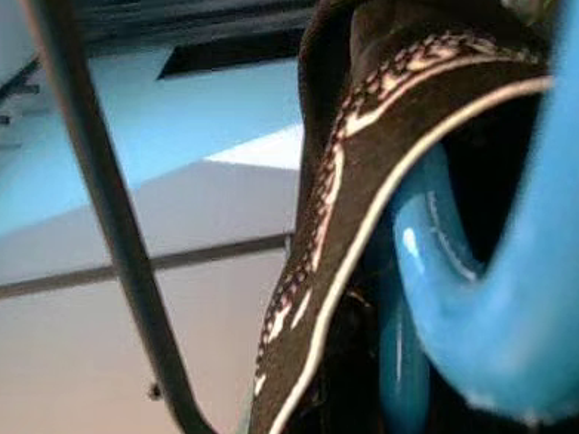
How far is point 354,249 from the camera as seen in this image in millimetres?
68

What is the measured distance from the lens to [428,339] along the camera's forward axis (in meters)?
0.065

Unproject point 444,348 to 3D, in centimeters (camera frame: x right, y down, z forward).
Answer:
(1.7, 1.4, 6.4)

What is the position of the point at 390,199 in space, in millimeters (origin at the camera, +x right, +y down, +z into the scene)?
(12, -2, 69)

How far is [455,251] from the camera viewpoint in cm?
6.5

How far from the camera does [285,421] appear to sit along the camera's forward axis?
70 millimetres

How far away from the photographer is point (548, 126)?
0.193ft

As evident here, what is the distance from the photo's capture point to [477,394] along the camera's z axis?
6.3 centimetres

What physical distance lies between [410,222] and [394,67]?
0.030 m

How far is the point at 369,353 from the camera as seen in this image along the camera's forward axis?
0.074 m

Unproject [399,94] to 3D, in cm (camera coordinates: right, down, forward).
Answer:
(1.4, -1.6, 7.7)

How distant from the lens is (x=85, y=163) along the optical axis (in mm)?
392

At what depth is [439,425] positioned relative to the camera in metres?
0.069

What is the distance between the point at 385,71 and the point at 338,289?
37mm
